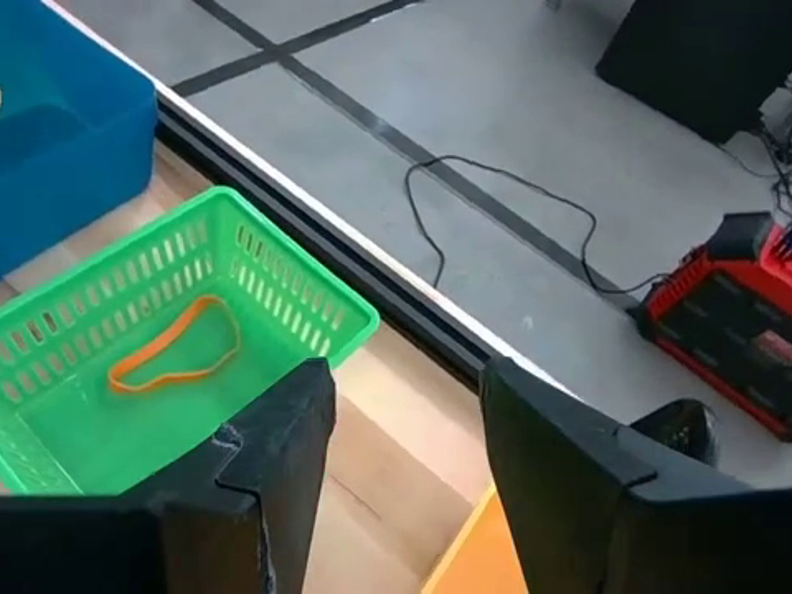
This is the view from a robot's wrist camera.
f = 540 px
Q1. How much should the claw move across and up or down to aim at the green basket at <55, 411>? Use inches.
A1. Left: 6.1 inches, then down: 3.3 inches

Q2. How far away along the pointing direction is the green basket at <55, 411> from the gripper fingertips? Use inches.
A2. 4.6 inches

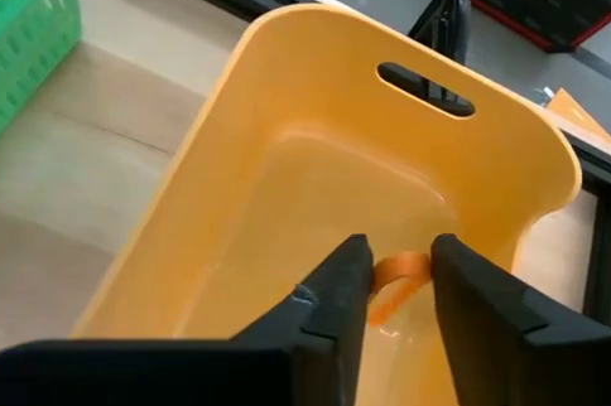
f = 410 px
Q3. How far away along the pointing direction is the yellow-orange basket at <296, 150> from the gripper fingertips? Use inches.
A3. 4.4 inches

